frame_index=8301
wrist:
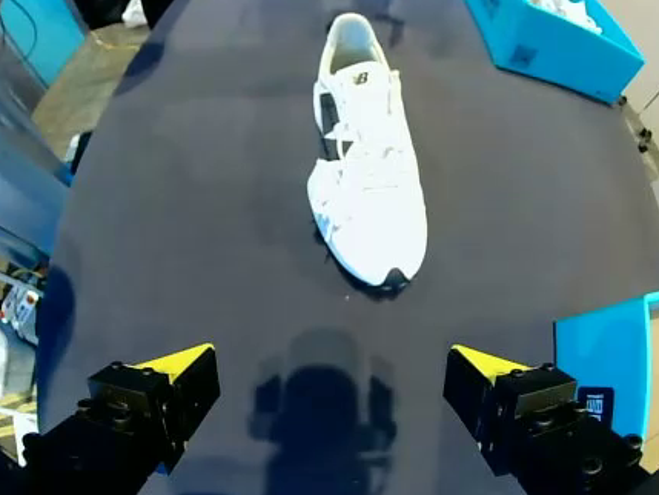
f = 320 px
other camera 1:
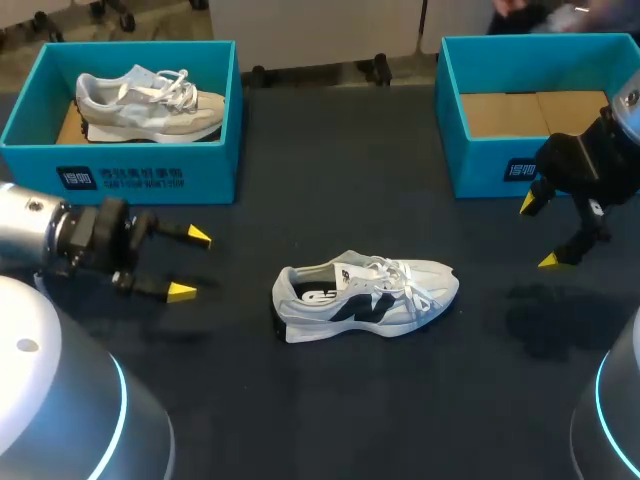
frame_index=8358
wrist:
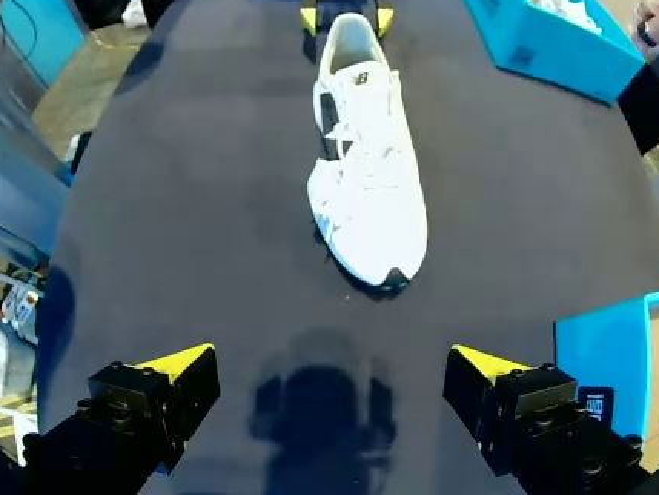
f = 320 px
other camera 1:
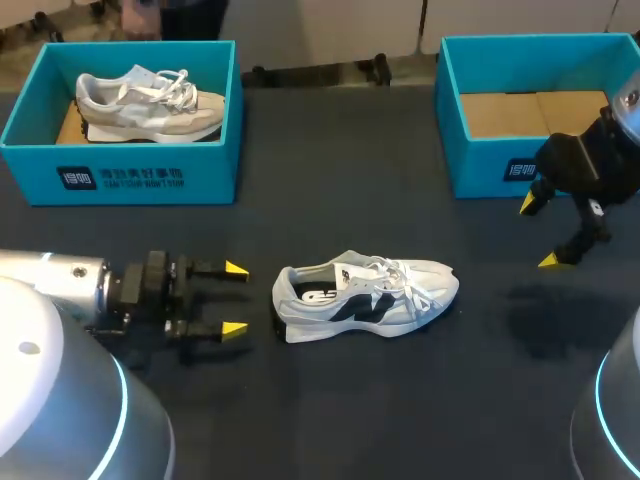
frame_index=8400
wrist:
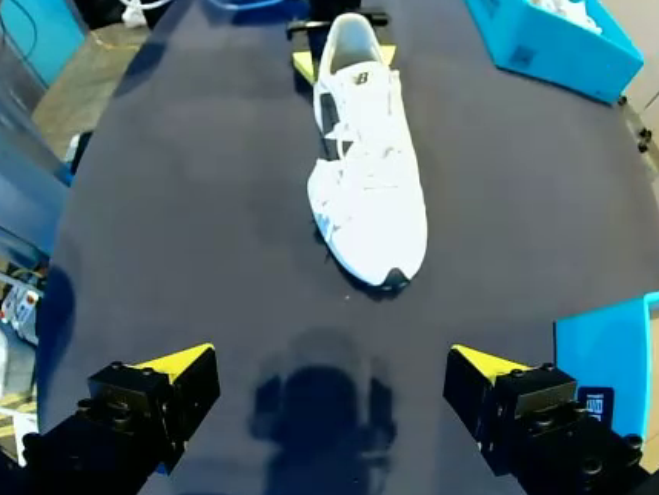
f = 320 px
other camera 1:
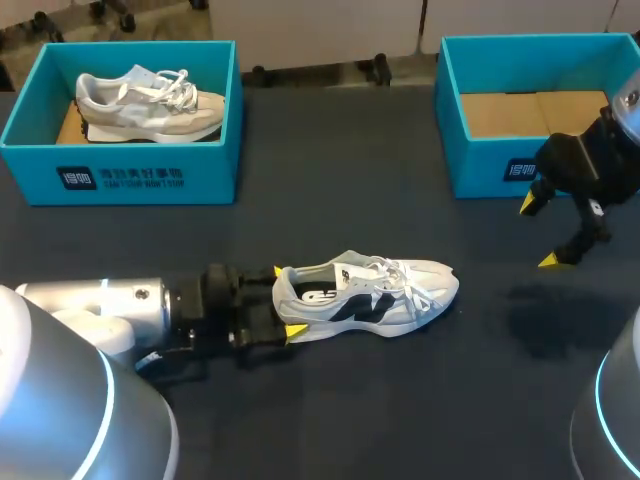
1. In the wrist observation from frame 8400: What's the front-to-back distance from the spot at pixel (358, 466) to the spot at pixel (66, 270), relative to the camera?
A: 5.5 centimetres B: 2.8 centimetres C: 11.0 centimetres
A
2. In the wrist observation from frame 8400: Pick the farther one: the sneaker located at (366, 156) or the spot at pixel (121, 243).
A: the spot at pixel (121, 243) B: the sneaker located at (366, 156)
A
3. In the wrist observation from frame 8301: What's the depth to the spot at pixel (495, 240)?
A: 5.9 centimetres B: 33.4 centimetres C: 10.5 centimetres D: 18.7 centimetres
B
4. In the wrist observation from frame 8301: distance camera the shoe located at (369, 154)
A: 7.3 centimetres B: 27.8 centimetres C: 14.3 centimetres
B
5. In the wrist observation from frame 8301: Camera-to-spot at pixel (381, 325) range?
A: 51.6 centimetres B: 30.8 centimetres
B
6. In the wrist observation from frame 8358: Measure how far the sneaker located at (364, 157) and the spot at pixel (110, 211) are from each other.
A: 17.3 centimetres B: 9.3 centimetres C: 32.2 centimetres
C
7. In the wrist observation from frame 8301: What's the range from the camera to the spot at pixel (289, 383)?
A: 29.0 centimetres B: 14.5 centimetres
A
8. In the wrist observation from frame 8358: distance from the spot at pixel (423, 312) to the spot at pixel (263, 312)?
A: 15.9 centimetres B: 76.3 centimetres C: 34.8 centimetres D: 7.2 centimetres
A
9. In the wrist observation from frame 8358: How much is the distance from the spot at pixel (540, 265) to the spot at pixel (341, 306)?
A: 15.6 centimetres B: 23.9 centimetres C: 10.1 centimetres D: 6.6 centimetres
B
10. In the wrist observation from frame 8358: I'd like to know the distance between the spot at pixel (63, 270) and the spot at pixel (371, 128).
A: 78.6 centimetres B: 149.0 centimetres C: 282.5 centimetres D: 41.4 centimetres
D
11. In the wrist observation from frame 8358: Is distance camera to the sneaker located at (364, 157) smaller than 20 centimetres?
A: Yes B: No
B
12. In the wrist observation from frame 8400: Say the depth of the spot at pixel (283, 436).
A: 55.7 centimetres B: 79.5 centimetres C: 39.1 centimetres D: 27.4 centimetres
D
